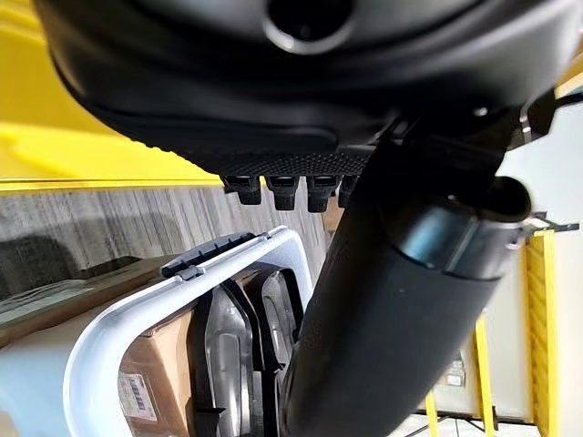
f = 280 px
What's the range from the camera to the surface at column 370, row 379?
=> 60 millimetres or so.
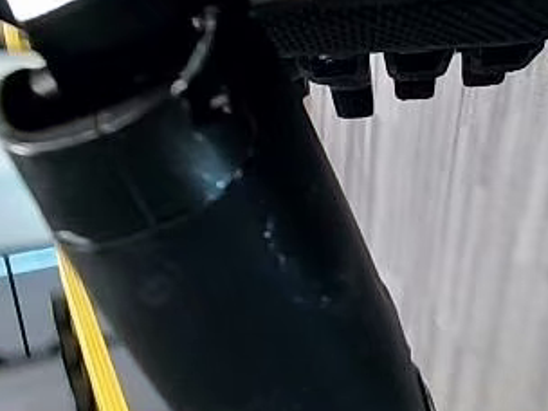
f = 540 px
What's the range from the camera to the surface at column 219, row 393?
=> 66 millimetres or so.
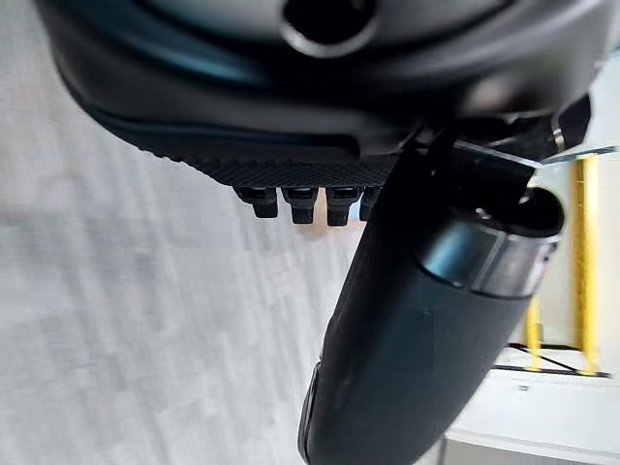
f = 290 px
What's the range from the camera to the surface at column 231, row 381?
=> 832 millimetres or so.
